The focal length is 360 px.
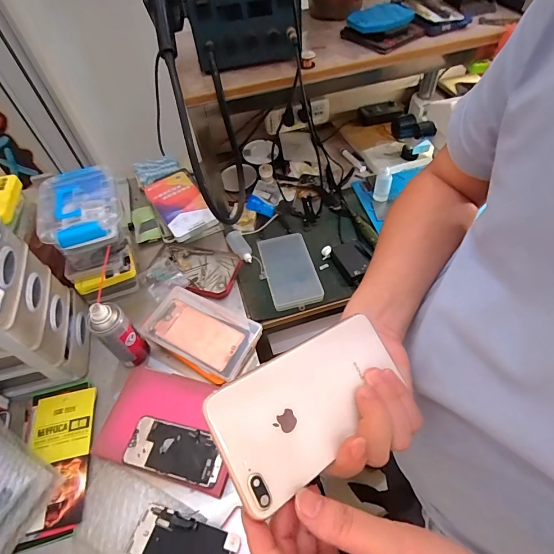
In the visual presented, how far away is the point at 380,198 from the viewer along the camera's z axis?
84.6cm

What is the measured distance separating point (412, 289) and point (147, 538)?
449mm

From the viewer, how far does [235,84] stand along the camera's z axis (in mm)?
623

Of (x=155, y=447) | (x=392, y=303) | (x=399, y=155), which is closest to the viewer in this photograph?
(x=392, y=303)

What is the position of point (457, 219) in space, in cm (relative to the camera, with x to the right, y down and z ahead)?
(19.0, -6.0, 37.6)

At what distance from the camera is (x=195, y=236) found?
766mm

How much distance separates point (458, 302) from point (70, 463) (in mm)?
561

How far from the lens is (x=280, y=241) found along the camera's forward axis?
0.774 m

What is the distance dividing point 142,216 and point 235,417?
70.3 centimetres

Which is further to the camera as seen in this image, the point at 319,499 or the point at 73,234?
the point at 73,234

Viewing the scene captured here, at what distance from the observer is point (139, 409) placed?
548 mm

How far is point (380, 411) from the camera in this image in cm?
24.8

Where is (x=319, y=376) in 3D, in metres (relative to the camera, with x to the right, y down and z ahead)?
(0.031, 0.072, 0.261)

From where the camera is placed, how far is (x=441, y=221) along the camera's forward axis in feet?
1.196

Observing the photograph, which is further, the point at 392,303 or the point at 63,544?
the point at 63,544

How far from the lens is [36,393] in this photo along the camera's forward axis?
59.8cm

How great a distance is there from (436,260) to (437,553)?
254mm

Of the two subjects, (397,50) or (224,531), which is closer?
(224,531)

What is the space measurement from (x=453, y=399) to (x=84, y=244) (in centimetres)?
57.0

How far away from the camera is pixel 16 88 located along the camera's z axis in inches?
50.07

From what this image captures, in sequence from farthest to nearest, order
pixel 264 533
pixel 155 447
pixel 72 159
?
1. pixel 72 159
2. pixel 155 447
3. pixel 264 533

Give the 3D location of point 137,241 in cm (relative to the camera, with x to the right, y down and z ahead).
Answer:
(-30.2, -7.8, 77.6)

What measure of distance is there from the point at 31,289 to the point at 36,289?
0.051ft
